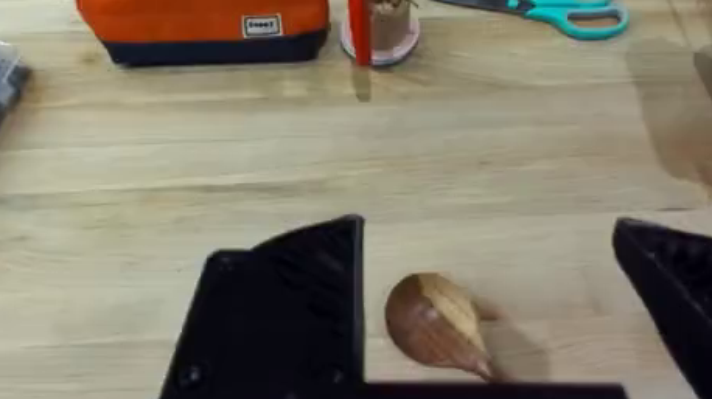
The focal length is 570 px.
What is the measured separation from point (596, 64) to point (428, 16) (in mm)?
179

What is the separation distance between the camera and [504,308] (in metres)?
0.481

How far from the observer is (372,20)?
0.518m

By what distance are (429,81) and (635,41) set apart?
222 mm

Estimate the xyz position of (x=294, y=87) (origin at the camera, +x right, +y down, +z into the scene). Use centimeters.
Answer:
(-6.1, -11.2, 56.3)

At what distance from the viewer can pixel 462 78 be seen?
0.566m

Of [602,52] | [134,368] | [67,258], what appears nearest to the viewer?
[134,368]

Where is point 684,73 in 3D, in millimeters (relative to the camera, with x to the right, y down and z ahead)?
(333, -128, 566)

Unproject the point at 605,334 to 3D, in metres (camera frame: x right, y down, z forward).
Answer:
(0.208, 0.113, 0.473)

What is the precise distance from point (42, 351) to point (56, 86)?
0.849 ft

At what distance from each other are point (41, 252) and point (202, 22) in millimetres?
251

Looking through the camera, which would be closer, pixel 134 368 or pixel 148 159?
pixel 134 368

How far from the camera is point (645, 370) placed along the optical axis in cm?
46.3

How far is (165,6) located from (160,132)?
0.382ft

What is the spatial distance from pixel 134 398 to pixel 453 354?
0.257m

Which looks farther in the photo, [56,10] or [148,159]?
[56,10]

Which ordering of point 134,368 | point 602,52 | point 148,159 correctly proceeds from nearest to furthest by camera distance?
point 134,368
point 148,159
point 602,52

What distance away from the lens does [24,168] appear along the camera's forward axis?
532mm

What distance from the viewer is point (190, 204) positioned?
0.518 metres

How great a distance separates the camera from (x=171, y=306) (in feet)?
1.587

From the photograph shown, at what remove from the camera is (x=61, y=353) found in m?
0.471

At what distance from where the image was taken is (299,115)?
551 mm

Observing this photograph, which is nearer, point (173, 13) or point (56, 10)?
point (173, 13)
